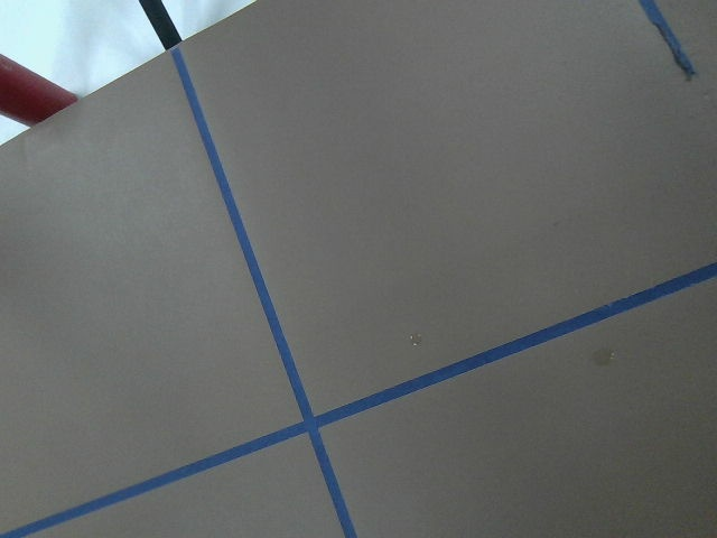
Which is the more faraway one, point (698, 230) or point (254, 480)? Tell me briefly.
Point (254, 480) is further.
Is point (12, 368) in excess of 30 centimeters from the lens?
Yes
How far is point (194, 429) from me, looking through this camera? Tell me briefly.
Close to 48.6 centimeters.
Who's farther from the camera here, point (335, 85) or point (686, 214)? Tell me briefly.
Point (335, 85) is more distant.
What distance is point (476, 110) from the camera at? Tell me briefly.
Maybe 45.3 centimeters.
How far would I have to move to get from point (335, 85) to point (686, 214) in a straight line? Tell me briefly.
They're about 31.6 centimeters apart.
